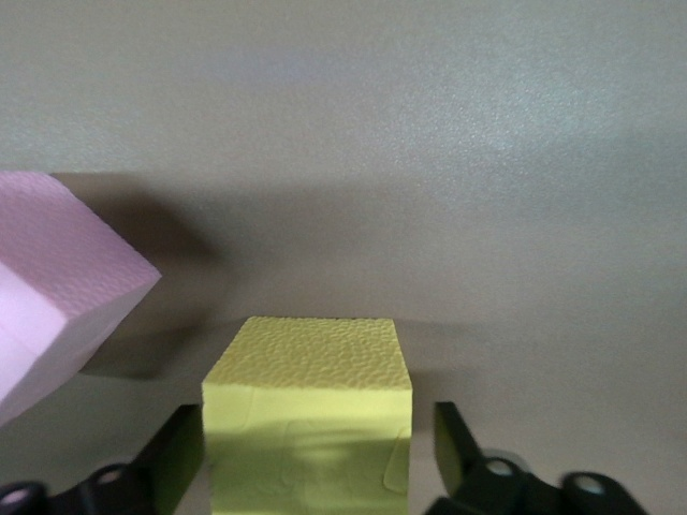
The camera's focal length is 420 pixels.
**Tell me the distance from the camera to the spot at pixel (127, 28).
(a) 0.30 metres
(b) 0.15 metres**
(b) 0.15 metres

**Tell me the distance from the camera to the spot at pixel (487, 245).
(a) 0.11 metres
(b) 0.17 metres**
(b) 0.17 metres

**Tell me the distance from the camera to the spot at pixel (268, 129).
(a) 0.31 metres
(b) 0.16 metres**
(b) 0.16 metres

**Tell me the distance from the camera to the spot at pixel (212, 185).
(a) 0.71 metres
(b) 0.16 metres
(c) 0.34 metres**
(b) 0.16 metres

